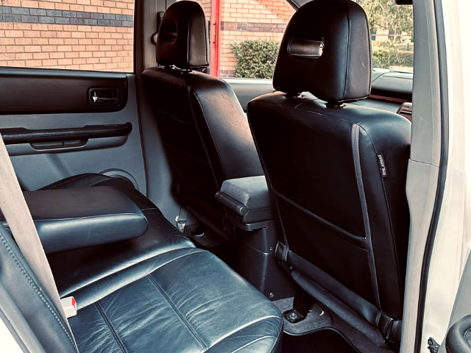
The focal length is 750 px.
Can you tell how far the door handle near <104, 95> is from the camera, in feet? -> Looks like 8.2 feet.
